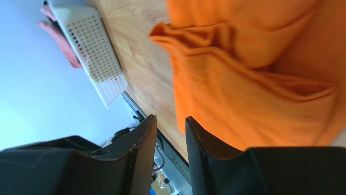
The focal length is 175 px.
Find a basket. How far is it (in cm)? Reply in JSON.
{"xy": [97, 53], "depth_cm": 50.6}
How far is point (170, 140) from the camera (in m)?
0.521
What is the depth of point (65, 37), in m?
0.482
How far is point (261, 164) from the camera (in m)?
0.031
